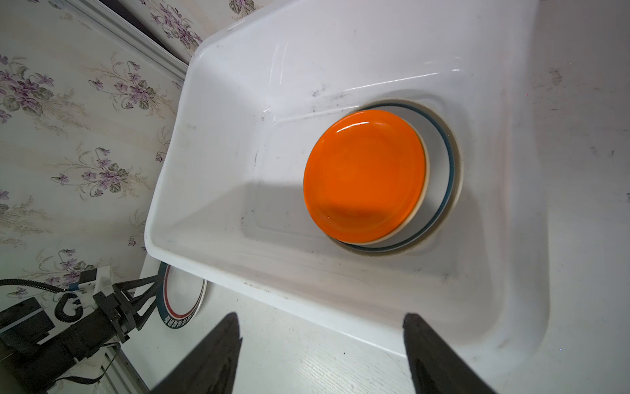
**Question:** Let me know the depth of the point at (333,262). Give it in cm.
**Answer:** Roughly 32.7 cm.

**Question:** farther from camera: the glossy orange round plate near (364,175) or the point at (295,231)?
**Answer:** The point at (295,231) is further away.

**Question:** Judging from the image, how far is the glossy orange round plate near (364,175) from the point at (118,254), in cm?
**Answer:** Around 70.0 cm, point to point.

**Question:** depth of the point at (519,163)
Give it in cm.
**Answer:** The depth is 12.5 cm.

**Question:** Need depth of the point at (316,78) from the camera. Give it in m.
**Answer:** Maybe 0.365 m.

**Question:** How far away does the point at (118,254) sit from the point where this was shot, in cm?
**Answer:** 61.1 cm, roughly.

